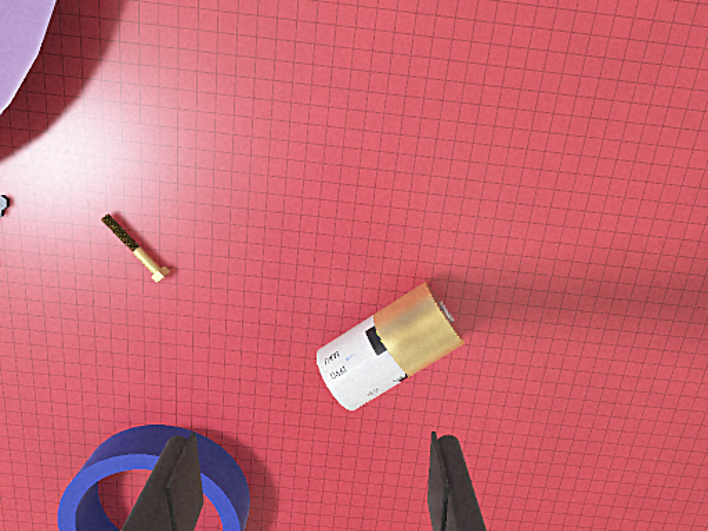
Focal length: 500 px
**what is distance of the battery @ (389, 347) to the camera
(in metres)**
0.217m

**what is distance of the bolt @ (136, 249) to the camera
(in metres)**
0.230m

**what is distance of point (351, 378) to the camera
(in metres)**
0.220m

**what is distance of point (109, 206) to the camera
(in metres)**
0.231m

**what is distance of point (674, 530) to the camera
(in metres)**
0.286m

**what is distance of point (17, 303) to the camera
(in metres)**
0.245m

